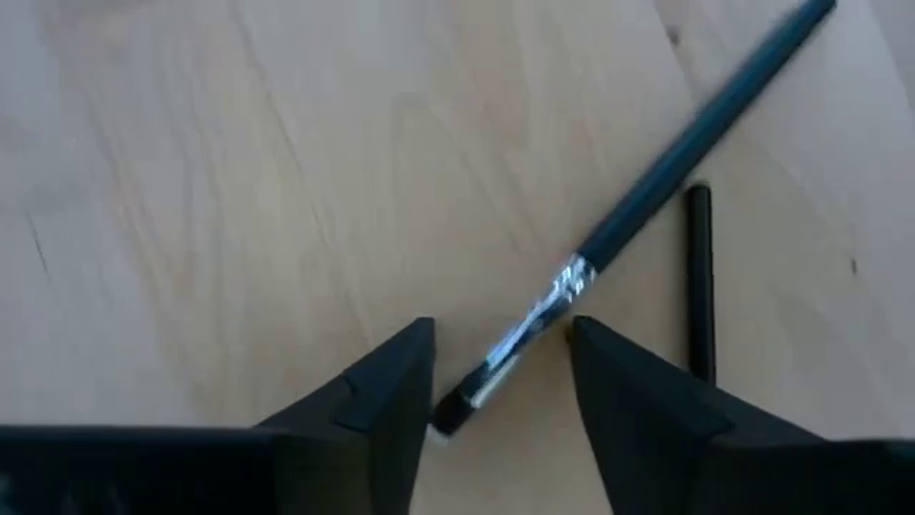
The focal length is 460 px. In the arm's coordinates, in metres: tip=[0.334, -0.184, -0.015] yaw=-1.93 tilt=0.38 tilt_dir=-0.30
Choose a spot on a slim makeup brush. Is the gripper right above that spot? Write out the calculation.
Slim makeup brush: at (628, 215)
Spot straight below the gripper: (504, 342)
Error right in the picture ≈ 0.026 m
Error up in the picture ≈ 0.029 m
Picture right, in the arm's axes = (cos(yaw), sin(yaw)) = (cos(-1.93), sin(-1.93)) = (-0.352, -0.936)
Picture up, in the arm's axes = (-sin(yaw), cos(yaw)) = (0.936, -0.352)
Move = error right × picture right + error up × picture up = 0.026 × (-0.352, -0.936) + 0.029 × (0.936, -0.352) = (0.018, -0.035) m
Goal = tip + move = (0.334, -0.184) + (0.018, -0.035) = (0.352, -0.219) m
Length of the move = √(0.018² + (-0.035)²) = 0.039 m
Lined up (within 0.02 m)? 0.039 ≥ 0.02, so no
